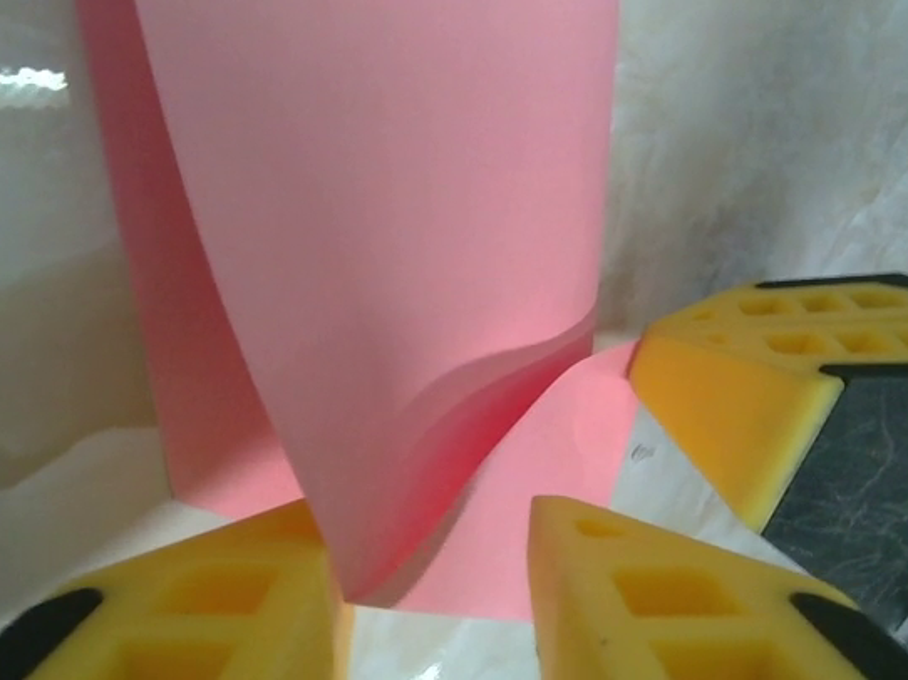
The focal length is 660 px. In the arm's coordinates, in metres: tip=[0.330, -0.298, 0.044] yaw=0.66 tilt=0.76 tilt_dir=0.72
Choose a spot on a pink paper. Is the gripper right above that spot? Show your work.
Pink paper: at (381, 51)
Where the gripper would land: (358, 457)
Error right in the picture ≈ 0.010 m
Error up in the picture ≈ 0.062 m
Picture right, in the arm's axes = (cos(yaw), sin(yaw)) = (cos(0.66), sin(0.66)) = (0.790, 0.613)
Picture up, in the arm's axes = (-sin(yaw), cos(yaw)) = (-0.613, 0.790)
Move = error right · picture right + error up · picture up = 0.010 · (0.790, 0.613) + 0.062 · (-0.613, 0.790) = (-0.030, 0.055) m
New position = tip + move = (0.330, -0.298) + (-0.030, 0.055) = (0.300, -0.243) m
Length of the move = √((-0.030)² + 0.055²) = 0.063 m
Lined up (within 0.02 m)? 0.063 ≥ 0.02, so no
